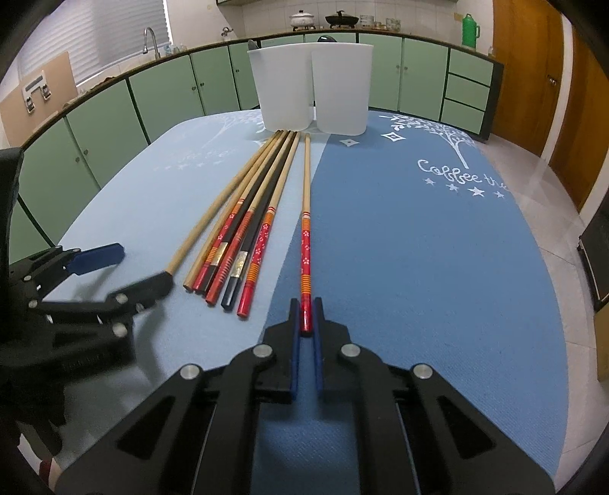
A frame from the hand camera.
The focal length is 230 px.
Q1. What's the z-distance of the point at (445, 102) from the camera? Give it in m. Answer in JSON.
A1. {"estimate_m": 1.333}

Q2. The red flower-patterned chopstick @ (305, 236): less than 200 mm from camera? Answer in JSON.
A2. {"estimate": true}

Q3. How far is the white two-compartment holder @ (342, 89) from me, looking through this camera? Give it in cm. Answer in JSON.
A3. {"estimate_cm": 22.0}

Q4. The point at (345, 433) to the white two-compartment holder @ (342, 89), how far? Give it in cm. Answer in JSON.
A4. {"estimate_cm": 30.2}

